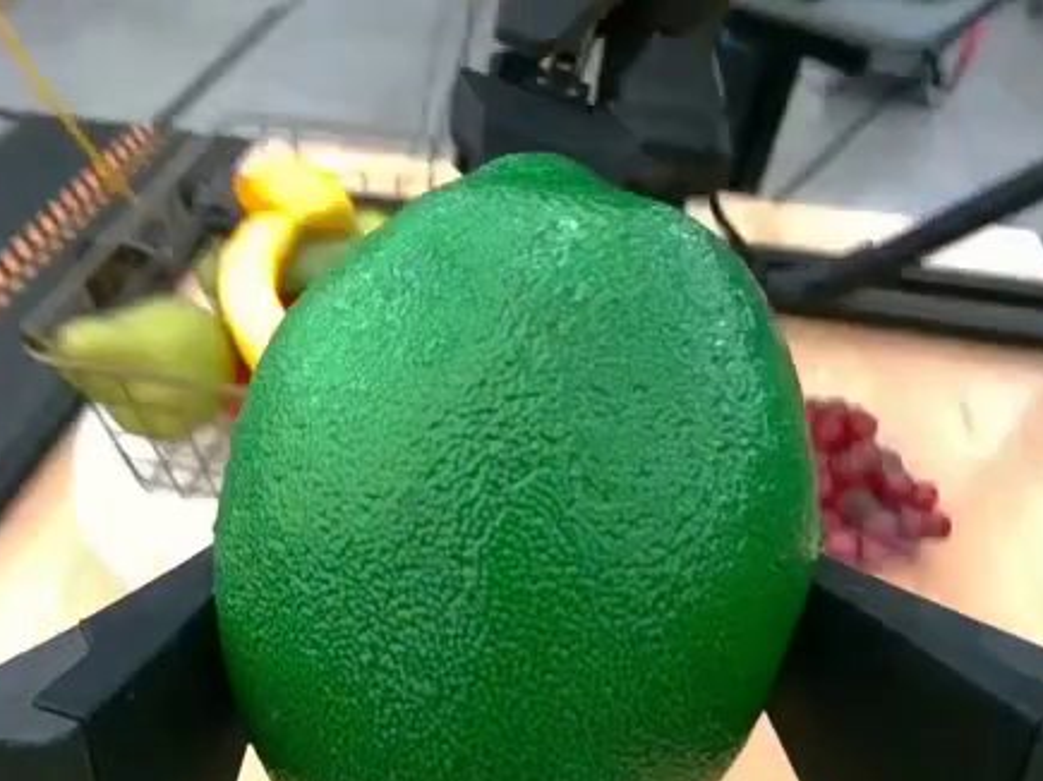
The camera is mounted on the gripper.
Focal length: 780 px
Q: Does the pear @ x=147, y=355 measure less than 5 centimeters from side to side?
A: no
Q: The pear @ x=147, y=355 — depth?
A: 40.1 centimeters
